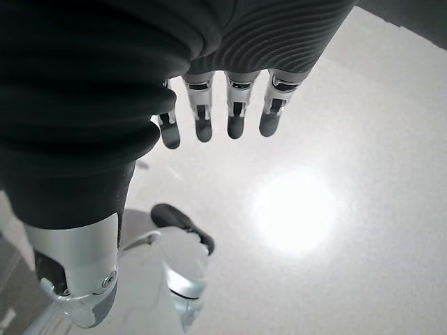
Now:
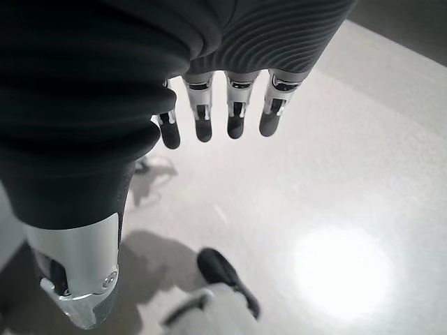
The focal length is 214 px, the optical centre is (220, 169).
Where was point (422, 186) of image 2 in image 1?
[338, 112]
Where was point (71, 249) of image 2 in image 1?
on the gripper
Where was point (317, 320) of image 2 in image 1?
[266, 240]
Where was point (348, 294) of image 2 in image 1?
[288, 214]
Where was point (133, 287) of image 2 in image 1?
hidden
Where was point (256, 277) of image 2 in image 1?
[211, 218]
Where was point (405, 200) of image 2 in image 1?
[326, 127]
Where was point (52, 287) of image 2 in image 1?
on the gripper
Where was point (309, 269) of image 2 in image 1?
[254, 201]
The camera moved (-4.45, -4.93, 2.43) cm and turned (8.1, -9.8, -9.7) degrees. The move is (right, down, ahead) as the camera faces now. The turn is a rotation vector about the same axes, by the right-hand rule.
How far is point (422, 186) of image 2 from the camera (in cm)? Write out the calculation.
Same point in image 1: (338, 112)
Lens distortion: small
With the camera's turn undone = (338, 112) rotated by (-8.1, 9.8, 9.7) degrees = (394, 164)
Disparity in x = 394 − 422 = -28 px
Pixels from centre = 394 − 220 = 174 px
Depth = (focal length × move right − pixels from centre × move ahead) / disparity = (214 × (-4.45) − 174 × 2.43) / (-28) = (-952.3 − 422.82) / (-28) = -1375.12 / (-28) = 49.1 cm
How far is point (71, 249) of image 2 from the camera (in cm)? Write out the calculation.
Same point in image 1: it moves with the camera, so can't triangulate
Depth by eye ≈ 6.9 cm
